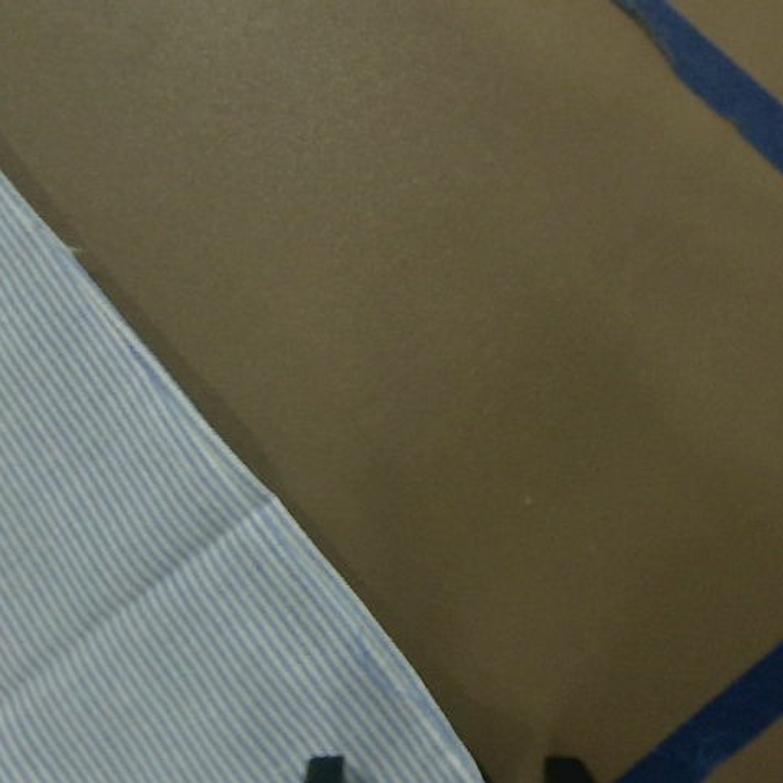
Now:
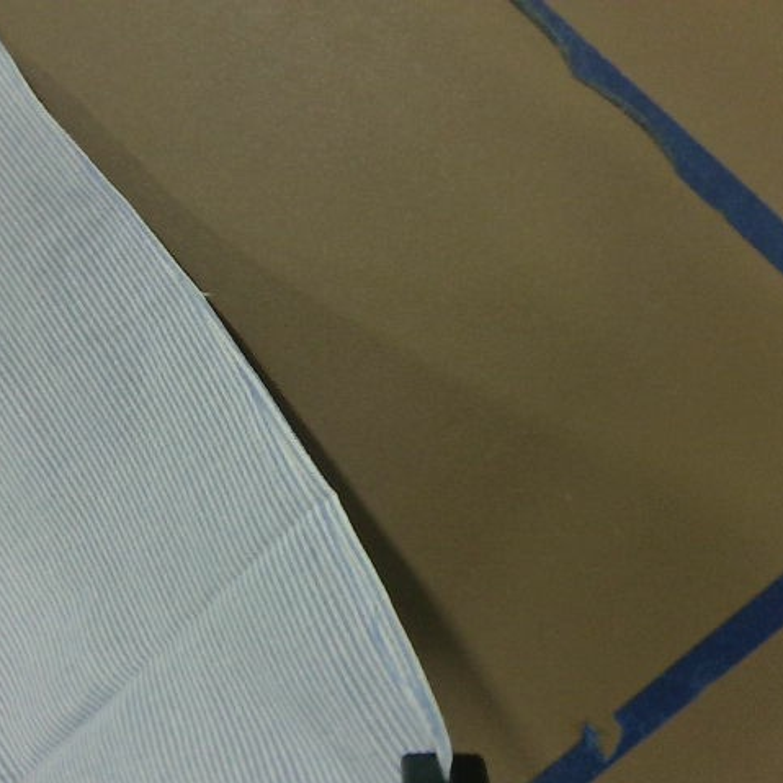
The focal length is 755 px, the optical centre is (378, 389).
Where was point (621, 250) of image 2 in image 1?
[599, 175]
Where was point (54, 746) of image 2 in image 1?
out of view
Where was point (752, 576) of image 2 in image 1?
[778, 613]
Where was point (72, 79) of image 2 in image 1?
out of view
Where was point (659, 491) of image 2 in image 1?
[651, 497]
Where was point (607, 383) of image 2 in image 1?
[580, 351]
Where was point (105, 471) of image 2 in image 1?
out of view
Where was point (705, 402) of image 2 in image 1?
[712, 377]
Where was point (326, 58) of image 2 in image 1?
out of view
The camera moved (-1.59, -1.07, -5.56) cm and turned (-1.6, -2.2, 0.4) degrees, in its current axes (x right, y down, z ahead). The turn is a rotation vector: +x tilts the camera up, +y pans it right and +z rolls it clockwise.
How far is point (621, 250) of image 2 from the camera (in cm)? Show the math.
Match in image 1: (599, 175)
Lens distortion: small
With the camera's turn undone = (599, 175) rotated by (1.6, 2.2, -0.4) degrees = (631, 148)
Disparity in y = 148 - 250 = -102 px
Pixels from centre = 148 - 389 = -241 px
Depth = (focal length × move down - pixels from centre × move ahead) / disparity = (755 × (-1.07) - (-241) × (-5.56)) / (-102) = (-807.85 - 1339.96) / (-102) = -2147.81 / (-102) = 21.1 cm
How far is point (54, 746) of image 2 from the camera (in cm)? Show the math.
Match in image 1: out of view, so can't triangulate
Depth ≈ 24.0 cm
